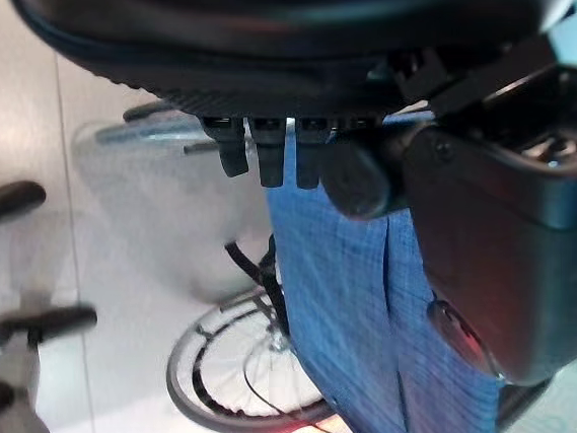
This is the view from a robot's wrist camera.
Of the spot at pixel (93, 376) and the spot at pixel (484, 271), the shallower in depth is the spot at pixel (484, 271).
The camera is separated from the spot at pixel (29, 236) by 62.1 cm.
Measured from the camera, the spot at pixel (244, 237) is 88.7 cm away.
